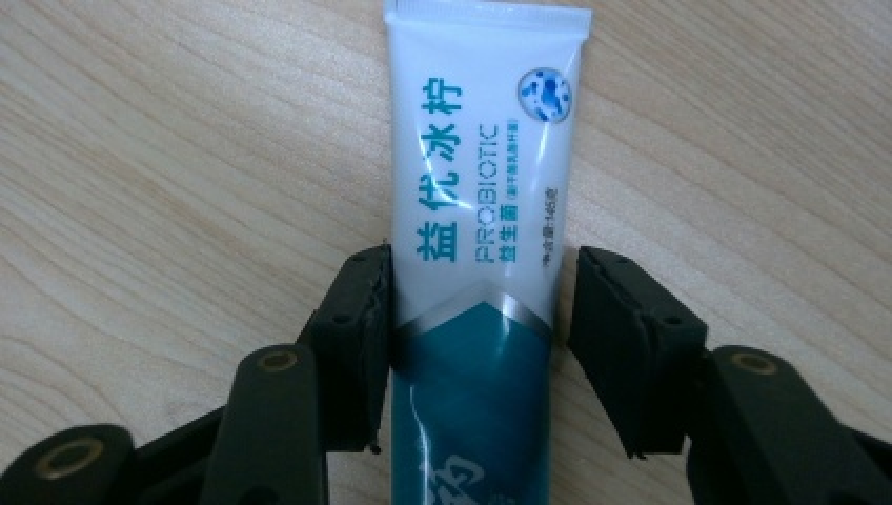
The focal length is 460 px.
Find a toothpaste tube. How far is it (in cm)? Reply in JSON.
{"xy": [484, 57], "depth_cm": 8.4}
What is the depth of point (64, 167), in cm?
11.0
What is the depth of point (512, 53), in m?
0.085
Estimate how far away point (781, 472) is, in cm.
4.7
